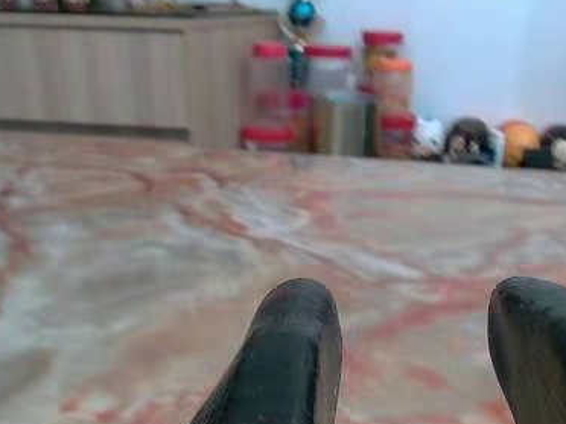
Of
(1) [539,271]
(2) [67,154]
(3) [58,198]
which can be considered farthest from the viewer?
(2) [67,154]

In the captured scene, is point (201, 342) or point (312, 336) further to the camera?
point (201, 342)

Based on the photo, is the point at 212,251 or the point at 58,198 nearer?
the point at 212,251

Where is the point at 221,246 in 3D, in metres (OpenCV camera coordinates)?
(-0.052, 0.031, 0.528)

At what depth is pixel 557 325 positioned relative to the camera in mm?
71

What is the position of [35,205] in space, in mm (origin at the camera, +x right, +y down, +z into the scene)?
(-243, -4, 634)

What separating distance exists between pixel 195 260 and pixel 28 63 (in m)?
0.656

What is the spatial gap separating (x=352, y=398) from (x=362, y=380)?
0.019 metres

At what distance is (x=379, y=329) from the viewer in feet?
1.276

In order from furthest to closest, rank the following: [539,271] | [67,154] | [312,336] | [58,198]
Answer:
[67,154]
[58,198]
[539,271]
[312,336]

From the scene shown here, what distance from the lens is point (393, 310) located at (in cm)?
41.4

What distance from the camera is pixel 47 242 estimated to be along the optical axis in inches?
21.28

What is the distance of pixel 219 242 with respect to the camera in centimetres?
53.9

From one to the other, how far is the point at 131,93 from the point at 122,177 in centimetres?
28.0

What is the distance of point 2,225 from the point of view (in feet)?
1.892

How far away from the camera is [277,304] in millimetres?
87

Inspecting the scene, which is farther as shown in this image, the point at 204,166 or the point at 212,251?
the point at 204,166

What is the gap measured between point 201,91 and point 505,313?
958 millimetres

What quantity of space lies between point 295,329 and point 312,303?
1.1 cm

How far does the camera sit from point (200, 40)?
3.244 ft

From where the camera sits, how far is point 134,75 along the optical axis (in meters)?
0.977

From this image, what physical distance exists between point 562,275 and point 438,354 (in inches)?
6.85

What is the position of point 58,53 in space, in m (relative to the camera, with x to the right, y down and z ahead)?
(-0.340, -0.238, 0.991)
